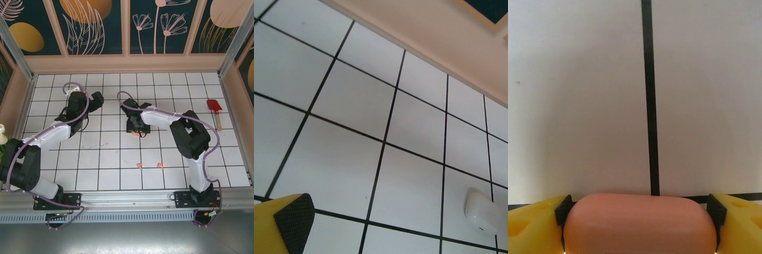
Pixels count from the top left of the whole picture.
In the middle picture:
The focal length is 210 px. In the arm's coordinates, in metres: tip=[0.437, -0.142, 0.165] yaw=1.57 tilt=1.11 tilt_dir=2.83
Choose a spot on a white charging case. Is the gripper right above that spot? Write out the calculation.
White charging case: at (481, 211)
Where the gripper would land: (332, 232)
Error right in the image ≈ 0.189 m
Error up in the image ≈ 0.033 m
Image right, in the arm's axes = (cos(yaw), sin(yaw)) = (cos(1.57), sin(1.57)) = (0.001, 1.000)
Image up, in the arm's axes = (-sin(yaw), cos(yaw)) = (-1.000, 0.001)
Move = error right * image right + error up * image up = 0.189 * (0.001, 1.000) + 0.033 * (-1.000, 0.001) = (-0.033, 0.189) m
Goal = tip + move = (0.437, -0.142) + (-0.033, 0.189) = (0.404, 0.047) m
Distance to move = sqrt((-0.033)^2 + 0.189^2) = 0.192 m
Lined up (within 0.02 m)? 0.192 >= 0.02, so no
